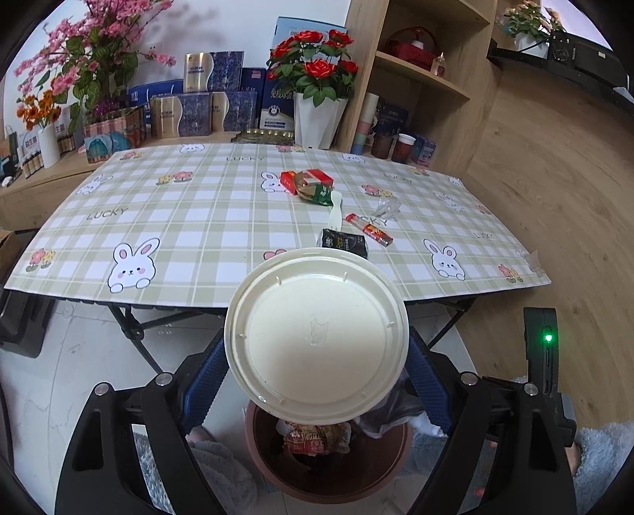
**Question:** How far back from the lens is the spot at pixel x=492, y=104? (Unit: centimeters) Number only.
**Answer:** 60.6

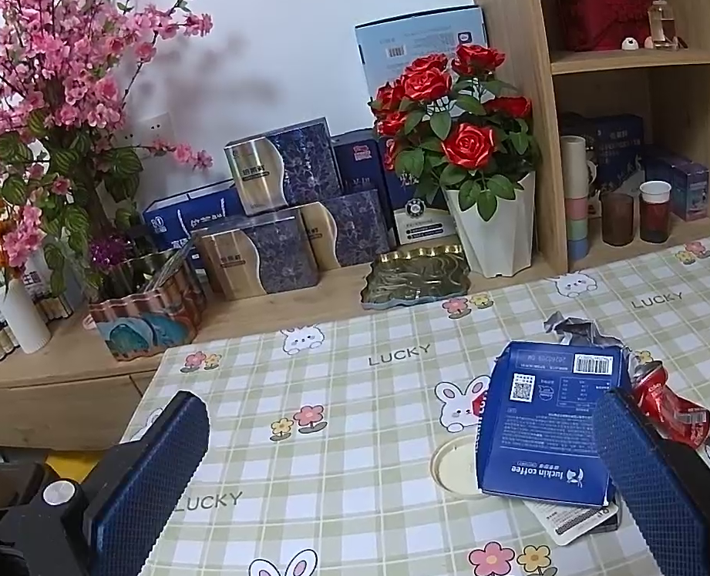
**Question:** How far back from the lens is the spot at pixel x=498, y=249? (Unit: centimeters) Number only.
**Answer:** 82.0

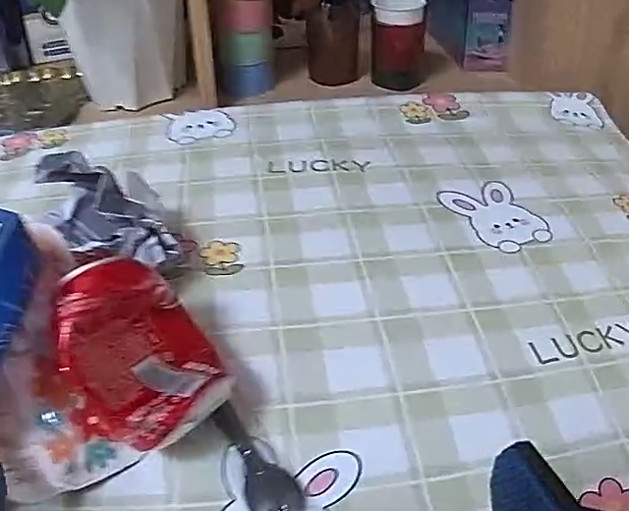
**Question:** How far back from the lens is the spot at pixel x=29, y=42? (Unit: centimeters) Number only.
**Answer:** 84.3

